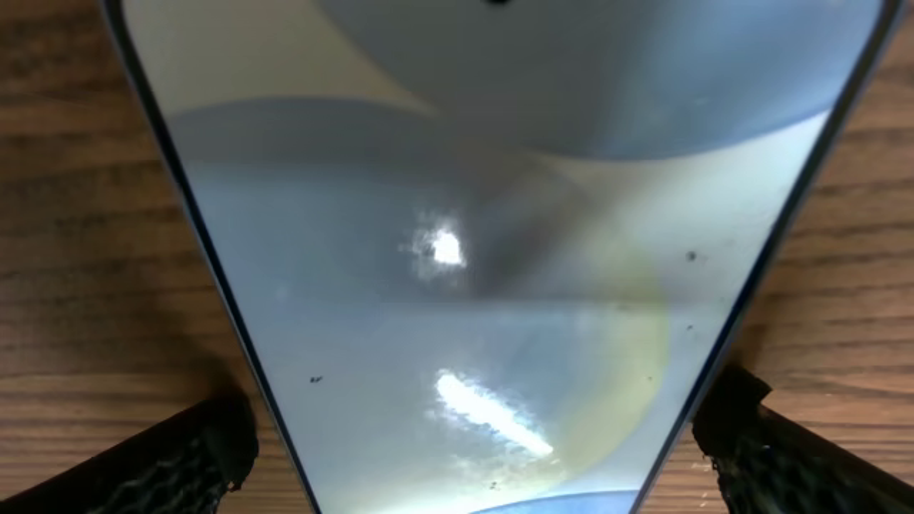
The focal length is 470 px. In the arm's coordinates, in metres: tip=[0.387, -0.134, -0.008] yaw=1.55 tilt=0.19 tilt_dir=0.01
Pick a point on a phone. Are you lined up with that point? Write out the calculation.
Phone: at (493, 180)
Where the gripper would land: (454, 422)
Gap right in the picture ~ 0.006 m
Gap up in the picture ~ 0.055 m
Picture right, in the arm's axes = (cos(yaw), sin(yaw)) = (cos(1.55), sin(1.55)) = (0.021, 1.000)
Picture up, in the arm's axes = (-sin(yaw), cos(yaw)) = (-1.000, 0.021)
Move = gap right * picture right + gap up * picture up = 0.006 * (0.021, 1.000) + 0.055 * (-1.000, 0.021) = (-0.055, 0.007) m
Target = tip + move = (0.387, -0.134) + (-0.055, 0.007) = (0.332, -0.127) m
Length of the move = sqrt((-0.055)**2 + 0.007**2) = 0.055 m
Lined up (within 0.02 m)? 0.055 >= 0.02, so no
